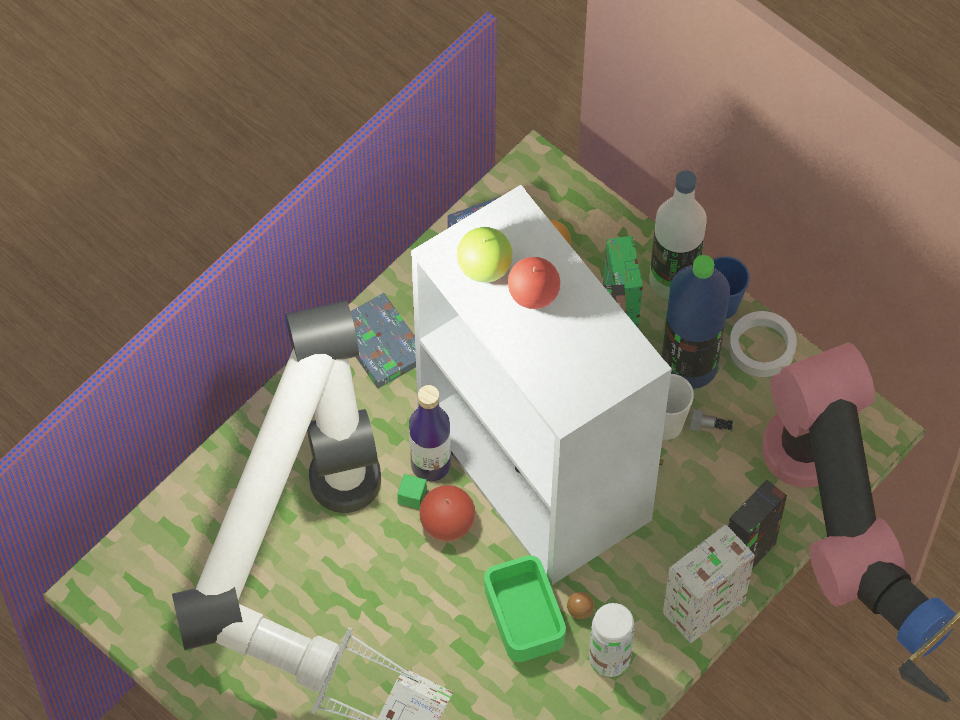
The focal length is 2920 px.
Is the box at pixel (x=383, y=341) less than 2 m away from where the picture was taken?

no

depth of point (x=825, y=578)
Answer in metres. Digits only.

4.10

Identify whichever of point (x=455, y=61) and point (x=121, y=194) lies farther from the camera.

point (x=121, y=194)

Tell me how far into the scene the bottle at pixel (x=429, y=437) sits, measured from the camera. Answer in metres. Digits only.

4.25

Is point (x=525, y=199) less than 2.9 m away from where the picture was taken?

no

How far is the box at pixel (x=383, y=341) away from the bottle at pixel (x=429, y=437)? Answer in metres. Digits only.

0.27

